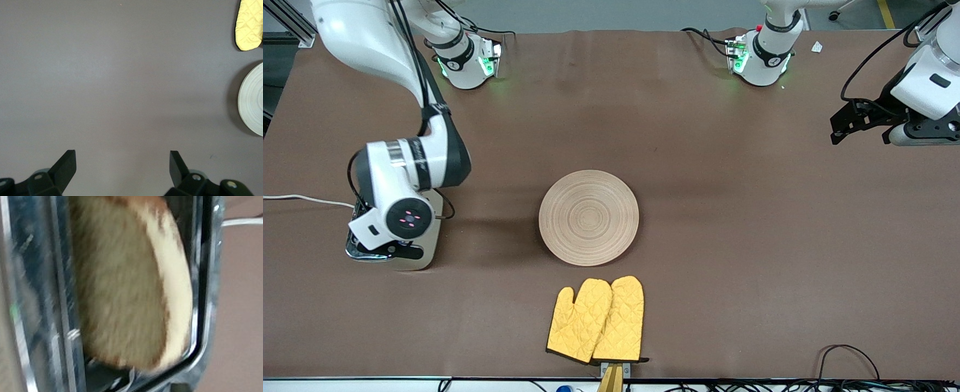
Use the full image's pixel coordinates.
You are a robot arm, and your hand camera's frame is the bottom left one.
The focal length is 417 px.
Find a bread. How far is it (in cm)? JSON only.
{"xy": [128, 271], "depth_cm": 19.4}
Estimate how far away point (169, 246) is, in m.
0.187
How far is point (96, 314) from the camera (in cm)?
21.3
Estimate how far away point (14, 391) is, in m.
0.228
